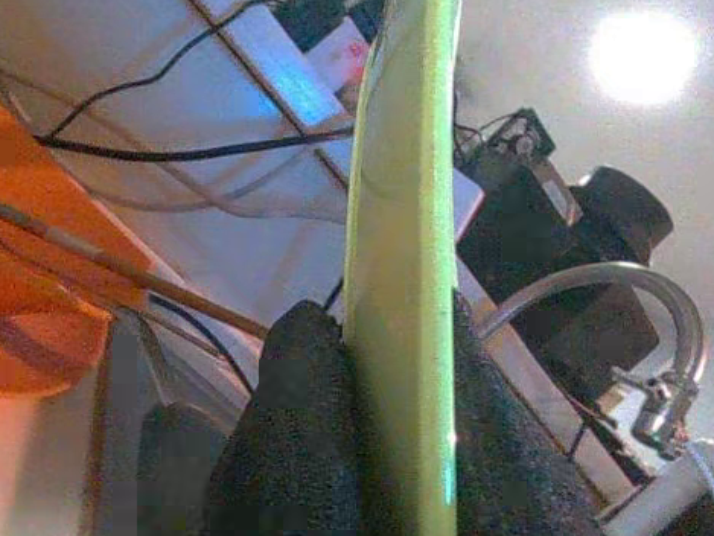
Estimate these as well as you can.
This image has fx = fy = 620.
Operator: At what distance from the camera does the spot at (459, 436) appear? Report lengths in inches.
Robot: 2.5 inches
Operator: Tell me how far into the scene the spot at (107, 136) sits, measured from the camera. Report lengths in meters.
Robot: 0.443 meters
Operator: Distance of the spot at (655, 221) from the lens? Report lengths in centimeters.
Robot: 79.3 centimeters
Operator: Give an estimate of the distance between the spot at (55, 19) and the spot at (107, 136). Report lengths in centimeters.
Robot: 8.4 centimeters
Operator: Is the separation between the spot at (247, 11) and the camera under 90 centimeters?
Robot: yes
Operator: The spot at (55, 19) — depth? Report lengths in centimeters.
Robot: 41.4 centimeters
